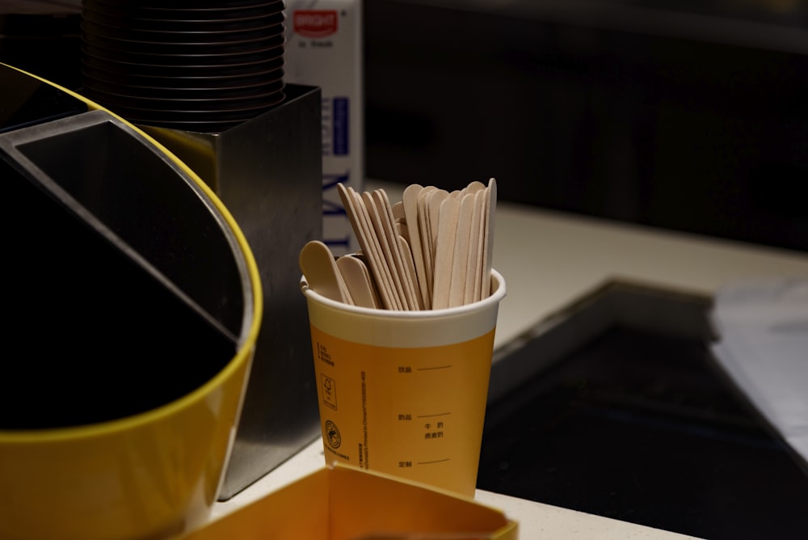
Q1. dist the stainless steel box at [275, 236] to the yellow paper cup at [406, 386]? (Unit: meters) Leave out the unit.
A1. 0.123

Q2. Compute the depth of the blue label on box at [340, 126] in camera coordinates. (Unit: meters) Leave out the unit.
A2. 0.961

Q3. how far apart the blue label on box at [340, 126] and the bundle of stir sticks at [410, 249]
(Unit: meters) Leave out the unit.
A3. 0.194

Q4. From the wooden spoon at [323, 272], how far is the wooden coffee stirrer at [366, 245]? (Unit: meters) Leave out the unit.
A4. 0.022

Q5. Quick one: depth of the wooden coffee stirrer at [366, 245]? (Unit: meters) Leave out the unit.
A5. 0.764

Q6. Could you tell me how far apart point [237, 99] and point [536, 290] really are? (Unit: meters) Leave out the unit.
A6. 0.390

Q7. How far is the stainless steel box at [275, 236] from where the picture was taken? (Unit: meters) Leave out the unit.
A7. 0.844

